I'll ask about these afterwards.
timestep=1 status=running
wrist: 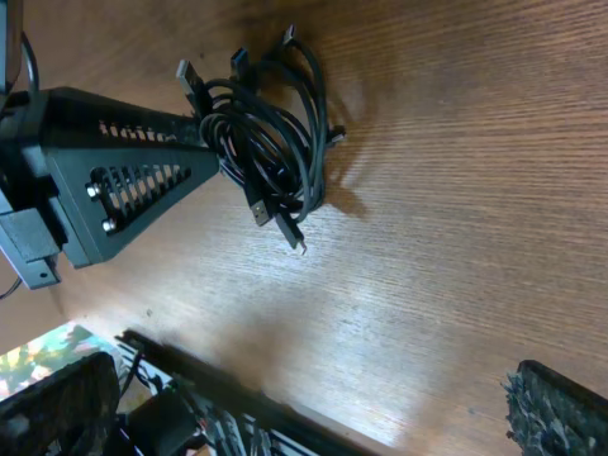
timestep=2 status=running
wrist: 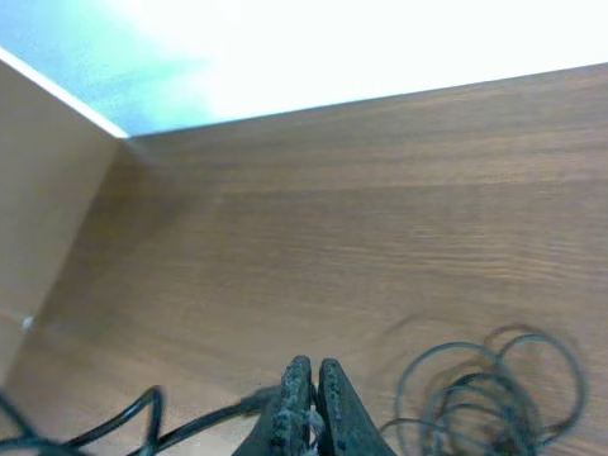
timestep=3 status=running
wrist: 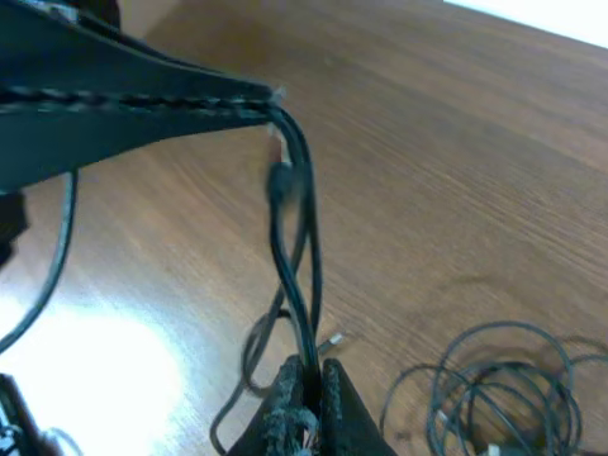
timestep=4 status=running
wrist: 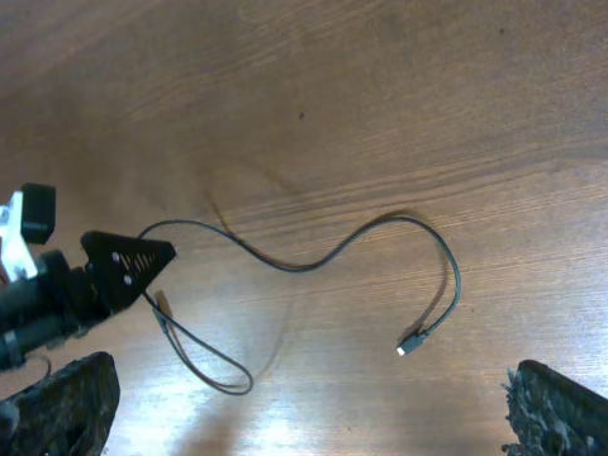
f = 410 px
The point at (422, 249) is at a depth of 38.5 cm.
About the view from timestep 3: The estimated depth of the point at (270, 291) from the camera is 44.5 cm.
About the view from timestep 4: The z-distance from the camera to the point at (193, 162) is 46.6 cm.
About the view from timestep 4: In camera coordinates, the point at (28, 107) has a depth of 54.8 cm.
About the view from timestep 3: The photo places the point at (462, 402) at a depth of 33.8 cm.
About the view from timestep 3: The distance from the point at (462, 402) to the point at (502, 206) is 19.1 cm.
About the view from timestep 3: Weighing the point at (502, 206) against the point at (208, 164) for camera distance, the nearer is the point at (502, 206).
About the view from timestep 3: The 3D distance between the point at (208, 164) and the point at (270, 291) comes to 21.0 cm.
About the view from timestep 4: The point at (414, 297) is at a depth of 39.8 cm.
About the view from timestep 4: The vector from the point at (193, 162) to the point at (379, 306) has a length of 25.8 cm.
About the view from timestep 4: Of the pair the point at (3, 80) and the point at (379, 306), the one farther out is the point at (3, 80).
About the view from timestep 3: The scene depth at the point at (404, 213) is 43.3 cm.
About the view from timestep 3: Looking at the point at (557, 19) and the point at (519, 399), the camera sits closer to the point at (519, 399).
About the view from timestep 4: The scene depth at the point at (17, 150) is 57.4 cm.
